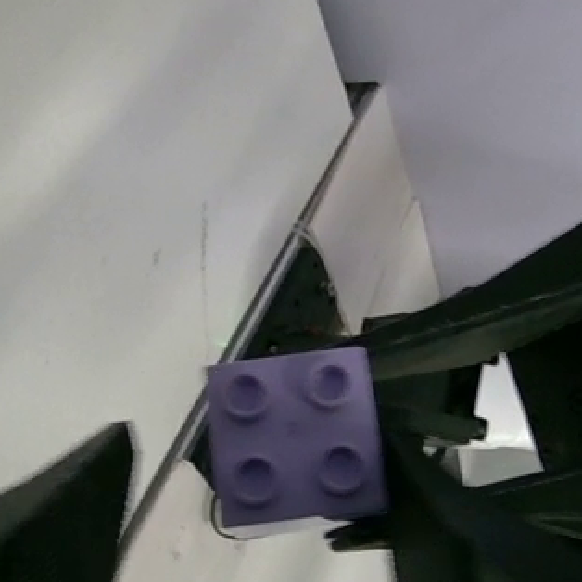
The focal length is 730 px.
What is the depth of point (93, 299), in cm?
37.4
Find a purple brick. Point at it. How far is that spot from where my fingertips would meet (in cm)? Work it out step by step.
Where the fingertips would meet: at (252, 434), depth ≈ 14.9 cm
Purple brick: at (293, 417), depth ≈ 13.5 cm
Ahead = object depth - fingertip depth = 13.5 - 14.9 = -1.4 cm
Right of the fingertips ≈ 0.8 cm
Down from the fingertips ≈ -0.5 cm
Total distance = √(ahead² + right² + down²) = √((-1.4)² + 0.8² + (-0.5)²) = 1.7 cm
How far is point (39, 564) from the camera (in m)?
0.10
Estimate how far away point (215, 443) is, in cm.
13.6
